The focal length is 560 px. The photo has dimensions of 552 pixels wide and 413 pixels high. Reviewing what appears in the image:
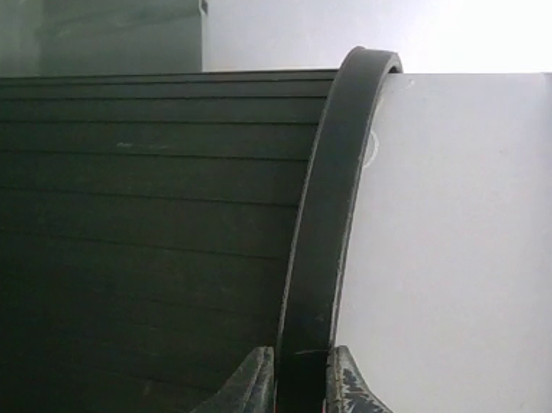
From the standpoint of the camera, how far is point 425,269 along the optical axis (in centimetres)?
15.2

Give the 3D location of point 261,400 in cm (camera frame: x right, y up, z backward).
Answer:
(-0.3, -3.7, -10.4)

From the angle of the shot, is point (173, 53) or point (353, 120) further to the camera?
point (173, 53)

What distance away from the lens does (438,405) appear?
0.457ft

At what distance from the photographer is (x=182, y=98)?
197mm

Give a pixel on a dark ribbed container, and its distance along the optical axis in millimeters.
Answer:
(78, 243), 184 millimeters

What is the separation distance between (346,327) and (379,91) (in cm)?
6.9

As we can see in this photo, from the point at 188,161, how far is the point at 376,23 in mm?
359

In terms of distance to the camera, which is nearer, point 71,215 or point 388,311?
point 388,311

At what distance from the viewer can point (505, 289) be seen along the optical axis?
14.5cm

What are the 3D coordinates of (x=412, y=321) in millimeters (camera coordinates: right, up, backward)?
(37, -31, -148)

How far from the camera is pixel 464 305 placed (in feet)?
0.480

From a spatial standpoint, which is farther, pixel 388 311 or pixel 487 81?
pixel 487 81

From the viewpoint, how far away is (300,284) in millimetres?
138

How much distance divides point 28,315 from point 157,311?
48mm

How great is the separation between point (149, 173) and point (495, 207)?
0.353ft

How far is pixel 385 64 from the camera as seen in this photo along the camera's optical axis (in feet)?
0.559

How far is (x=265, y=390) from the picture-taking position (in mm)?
111
